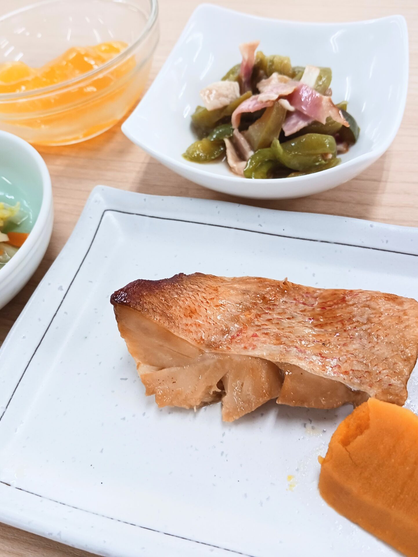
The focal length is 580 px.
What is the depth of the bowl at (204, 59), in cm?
27.0
